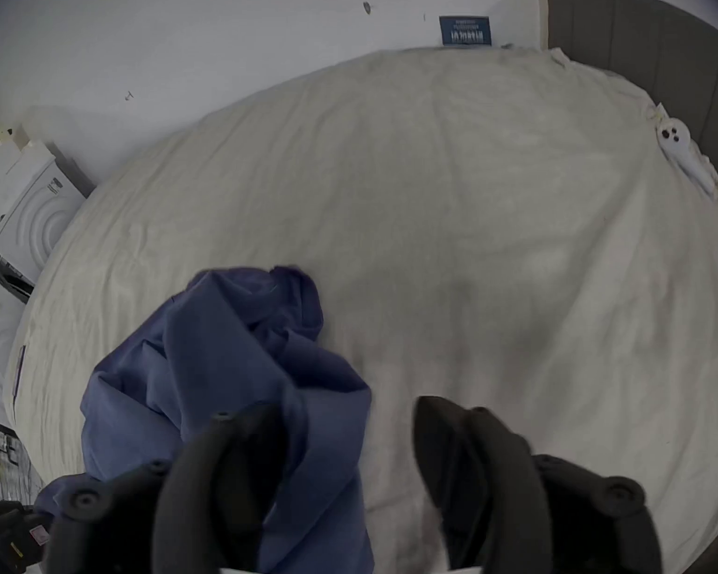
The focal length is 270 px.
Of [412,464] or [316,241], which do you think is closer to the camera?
[412,464]

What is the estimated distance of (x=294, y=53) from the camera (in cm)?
64.1

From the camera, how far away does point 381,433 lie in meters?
0.14

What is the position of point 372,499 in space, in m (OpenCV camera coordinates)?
(0.009, 0.121, 0.120)

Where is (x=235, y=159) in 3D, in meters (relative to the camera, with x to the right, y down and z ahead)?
(-0.198, -0.204, 0.364)

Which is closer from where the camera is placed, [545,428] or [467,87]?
[545,428]

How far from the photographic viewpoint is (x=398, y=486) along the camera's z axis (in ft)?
0.40

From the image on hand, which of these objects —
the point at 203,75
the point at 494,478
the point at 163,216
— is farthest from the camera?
the point at 203,75

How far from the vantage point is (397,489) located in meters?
0.12

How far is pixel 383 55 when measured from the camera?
594mm

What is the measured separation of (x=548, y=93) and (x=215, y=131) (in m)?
0.71

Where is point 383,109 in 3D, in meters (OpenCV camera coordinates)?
(0.038, -0.262, 0.335)

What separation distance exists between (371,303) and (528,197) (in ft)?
0.55

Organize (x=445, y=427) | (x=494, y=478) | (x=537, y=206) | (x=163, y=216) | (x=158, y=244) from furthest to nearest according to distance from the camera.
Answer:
(x=163, y=216) → (x=158, y=244) → (x=537, y=206) → (x=445, y=427) → (x=494, y=478)

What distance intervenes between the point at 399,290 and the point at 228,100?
40.72 inches

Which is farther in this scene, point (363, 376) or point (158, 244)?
point (158, 244)

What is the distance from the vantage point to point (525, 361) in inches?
5.44

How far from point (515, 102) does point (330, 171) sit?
29.9 cm

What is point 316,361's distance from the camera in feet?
0.53

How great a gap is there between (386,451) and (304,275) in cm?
13.6

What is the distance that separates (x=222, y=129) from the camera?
0.50m

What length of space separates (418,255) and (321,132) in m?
0.26

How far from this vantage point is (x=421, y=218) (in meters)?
0.21
